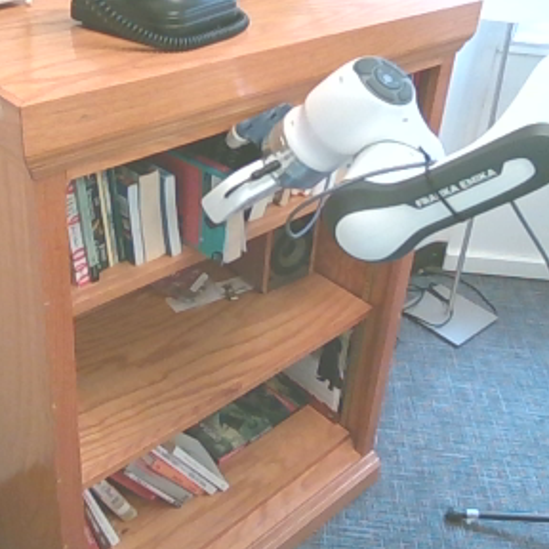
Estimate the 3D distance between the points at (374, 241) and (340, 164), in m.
0.132
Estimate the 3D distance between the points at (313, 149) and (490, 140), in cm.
20.9
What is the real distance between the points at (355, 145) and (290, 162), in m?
0.080
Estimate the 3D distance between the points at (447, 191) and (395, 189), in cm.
4.9
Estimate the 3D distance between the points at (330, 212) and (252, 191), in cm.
11.5
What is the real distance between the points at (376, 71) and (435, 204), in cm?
15.8
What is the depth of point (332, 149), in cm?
83.9
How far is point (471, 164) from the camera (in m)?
0.699
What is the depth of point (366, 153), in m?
0.826
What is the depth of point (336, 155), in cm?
85.0
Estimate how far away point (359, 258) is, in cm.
79.6
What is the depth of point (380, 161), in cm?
80.2
